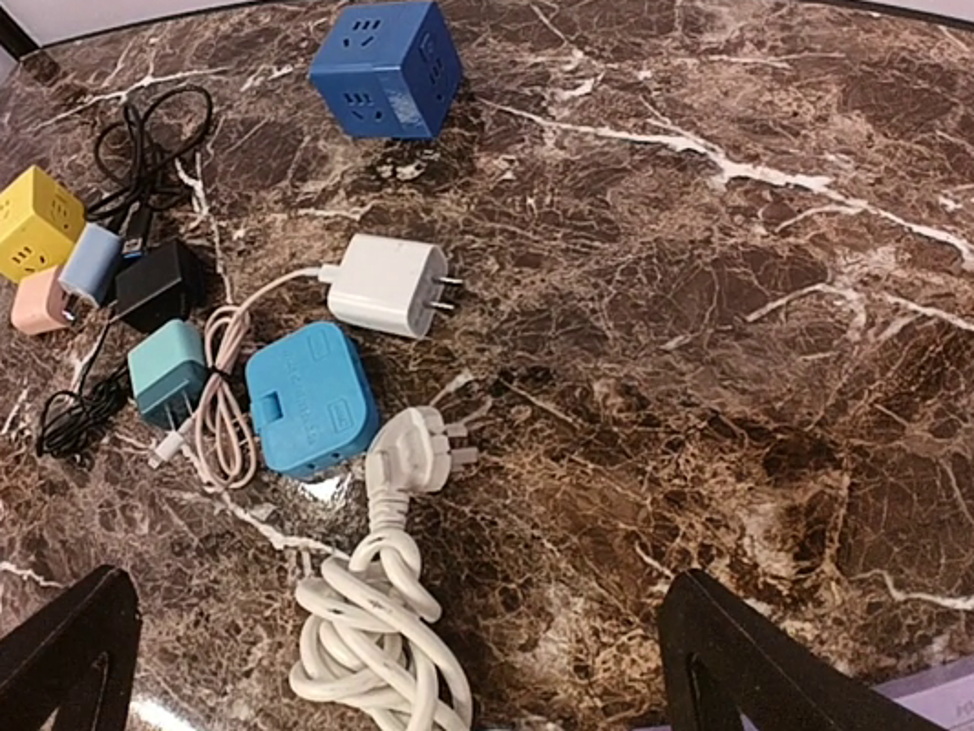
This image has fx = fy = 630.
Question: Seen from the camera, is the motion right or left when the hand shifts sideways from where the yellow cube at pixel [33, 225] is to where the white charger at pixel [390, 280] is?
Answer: right

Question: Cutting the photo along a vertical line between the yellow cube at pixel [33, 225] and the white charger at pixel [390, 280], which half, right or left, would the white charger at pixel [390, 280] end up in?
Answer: right

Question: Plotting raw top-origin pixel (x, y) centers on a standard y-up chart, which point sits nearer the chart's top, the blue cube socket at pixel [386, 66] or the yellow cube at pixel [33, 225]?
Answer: the yellow cube

